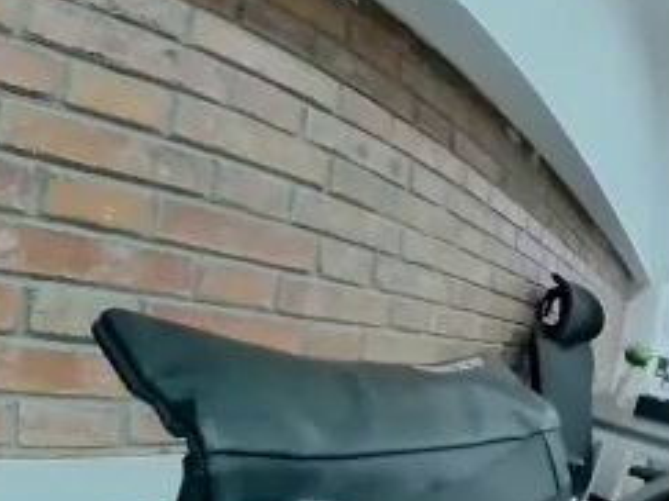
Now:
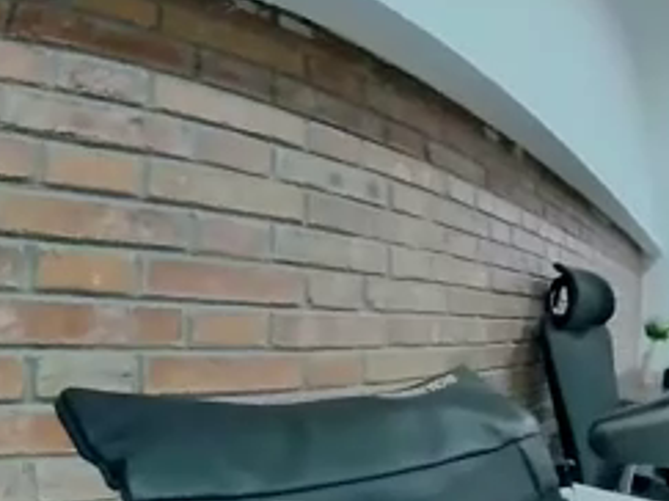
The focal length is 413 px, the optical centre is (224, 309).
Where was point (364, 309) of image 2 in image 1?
[370, 287]
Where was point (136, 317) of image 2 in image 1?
[143, 260]
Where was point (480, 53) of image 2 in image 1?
[520, 50]
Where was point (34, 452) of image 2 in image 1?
[20, 390]
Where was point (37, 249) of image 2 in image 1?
[48, 171]
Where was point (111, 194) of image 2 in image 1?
[134, 125]
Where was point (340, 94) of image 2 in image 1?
[377, 66]
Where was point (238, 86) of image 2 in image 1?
[278, 37]
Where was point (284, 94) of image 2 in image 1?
[323, 55]
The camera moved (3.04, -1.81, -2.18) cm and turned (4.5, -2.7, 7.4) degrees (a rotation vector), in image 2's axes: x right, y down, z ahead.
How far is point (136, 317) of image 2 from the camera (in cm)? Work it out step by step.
Match in image 1: (143, 260)
Lens distortion: small
With the camera's turn undone = (143, 260) rotated by (-4.5, 2.7, -7.4) degrees = (160, 302)
Parallax in x = 160 − 136 = 24 px
Pixels from centre = 160 − 224 = -64 px
Depth = (focal length × move right − pixels from centre × move ahead) ÷ parallax = (413 × 3.04 − (-64) × (-2.18)) ÷ 24 = (1255.52 − 139.52) ÷ 24 = 1116 ÷ 24 = 46.5 cm
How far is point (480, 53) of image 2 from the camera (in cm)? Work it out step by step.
Match in image 1: (520, 50)
Lens distortion: too large to triangulate
Estimated depth ≈ 59.1 cm
